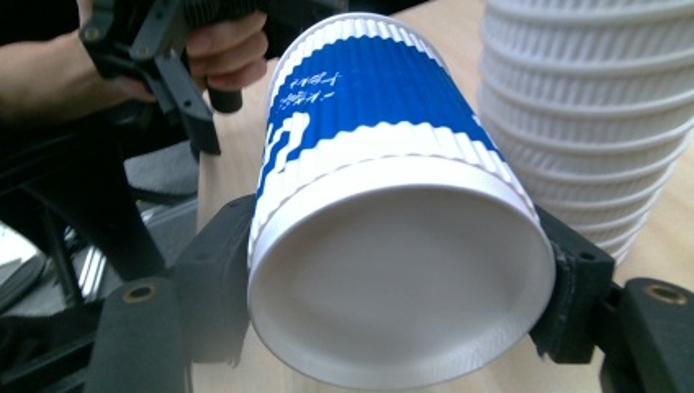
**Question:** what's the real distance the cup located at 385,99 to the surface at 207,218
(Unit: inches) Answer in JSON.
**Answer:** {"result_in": 9.7}

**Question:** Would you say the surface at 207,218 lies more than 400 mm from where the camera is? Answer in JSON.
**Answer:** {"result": false}

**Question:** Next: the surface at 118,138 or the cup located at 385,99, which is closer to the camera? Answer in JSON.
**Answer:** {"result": "cup located at 385,99"}

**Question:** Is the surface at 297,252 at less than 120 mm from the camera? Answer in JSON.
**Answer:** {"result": true}

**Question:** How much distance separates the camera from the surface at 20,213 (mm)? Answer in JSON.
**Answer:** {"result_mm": 899}

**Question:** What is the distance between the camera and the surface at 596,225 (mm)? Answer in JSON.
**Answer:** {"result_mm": 149}

